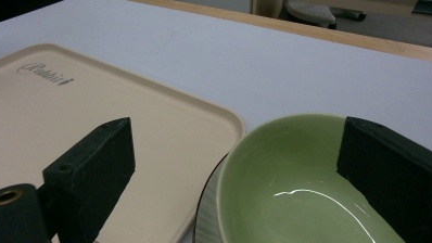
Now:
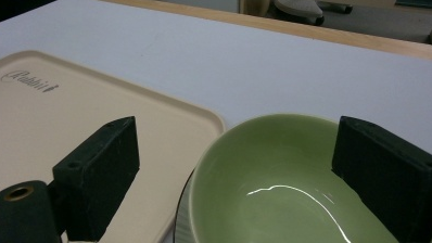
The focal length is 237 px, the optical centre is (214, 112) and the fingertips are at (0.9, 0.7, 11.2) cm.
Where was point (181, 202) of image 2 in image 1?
[201, 203]
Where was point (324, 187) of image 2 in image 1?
[352, 193]
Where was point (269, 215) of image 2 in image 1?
[293, 221]
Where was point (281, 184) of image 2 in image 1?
[305, 189]
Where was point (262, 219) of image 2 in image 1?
[285, 225]
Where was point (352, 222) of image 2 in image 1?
[380, 232]
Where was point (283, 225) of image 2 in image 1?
[308, 232]
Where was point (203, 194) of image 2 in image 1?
[228, 196]
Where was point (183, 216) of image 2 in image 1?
[204, 218]
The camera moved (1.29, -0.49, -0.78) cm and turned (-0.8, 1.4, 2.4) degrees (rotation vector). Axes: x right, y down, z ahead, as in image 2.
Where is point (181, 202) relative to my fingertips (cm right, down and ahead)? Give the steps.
Same point in image 1: (201, 203)
Lens distortion: small
Without the rotation = (201, 203) rotated by (0.8, -1.4, -2.4) degrees = (199, 200)
Parallax in x = 199 - 181 = 18 px
Pixels from centre = 199 - 214 = -15 px
Depth = (focal length * move right - pixels from centre * move ahead) / parallax = (237 * 1.29 - (-15) * (-0.78)) / 18 = (305.73 - 11.7) / 18 = 294.03 / 18 = 16.3 cm
Right of the camera = (x - centre x) * depth / focal length = (181 - 214) * 16.3 / 237 = -2.3 cm
Down from the camera = (y - centre y) * depth / focal length = (202 - 112) * 16.3 / 237 = 6.2 cm
Offset = (right, down, depth) - fingertips = (-2.3, 6.2, 16.3) - (0.9, 0.7, 11.2) = (-3.2, 5.5, 5.1) cm
Between the fingers? no
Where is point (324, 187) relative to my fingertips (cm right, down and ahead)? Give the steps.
Same point in image 1: (352, 193)
Lens distortion: small
Without the rotation = (352, 193) rotated by (0.8, -1.4, -2.4) degrees = (347, 183)
Parallax in x = 347 - 324 = 23 px
Pixels from centre = 347 - 214 = 133 px
Depth = (focal length * move right - pixels from centre * move ahead) / parallax = (237 * 1.29 - 133 * (-0.78)) / 23 = (305.73 - (-103.74)) / 23 = 409.47 / 23 = 17.8 cm
Right of the camera = (x - centre x) * depth / focal length = (324 - 214) * 17.8 / 237 = 8.3 cm
Down from the camera = (y - centre y) * depth / focal length = (187 - 112) * 17.8 / 237 = 5.6 cm
Offset = (right, down, depth) - fingertips = (8.3, 5.6, 17.8) - (0.9, 0.7, 11.2) = (7.4, 4.9, 6.6) cm
Between the fingers? no
